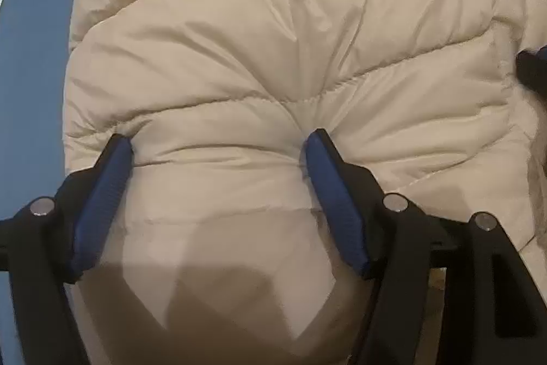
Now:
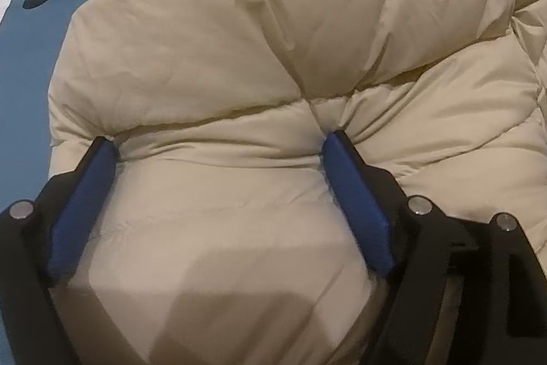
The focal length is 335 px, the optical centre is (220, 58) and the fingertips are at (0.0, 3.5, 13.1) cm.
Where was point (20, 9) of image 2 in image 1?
out of view
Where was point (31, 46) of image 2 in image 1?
out of view
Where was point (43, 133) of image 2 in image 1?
[60, 84]
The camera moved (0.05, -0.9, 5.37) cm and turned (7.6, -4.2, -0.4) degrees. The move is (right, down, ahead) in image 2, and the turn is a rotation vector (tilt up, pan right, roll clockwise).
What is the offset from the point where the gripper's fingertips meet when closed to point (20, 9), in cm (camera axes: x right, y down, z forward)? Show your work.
In image 1: out of view, so can't triangulate
Estimated depth ≈ 22.8 cm
Right of the camera ≈ -15.7 cm
Down from the camera ≈ -3.9 cm
From the fingertips = (right, down, depth) - fingertips = (-15.7, -3.9, 22.8) - (0.0, 3.5, 13.1) = (-15.7, -7.4, 9.7) cm
Would the fingertips close on that exact spot? no
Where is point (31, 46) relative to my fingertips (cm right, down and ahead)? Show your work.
In image 1: out of view, so can't triangulate
Estimated depth ≈ 20.1 cm
Right of the camera ≈ -12.8 cm
Down from the camera ≈ -0.8 cm
From the fingertips = (right, down, depth) - fingertips = (-12.8, -0.8, 20.1) - (0.0, 3.5, 13.1) = (-12.8, -4.3, 7.0) cm
Would the fingertips close on that exact spot? no
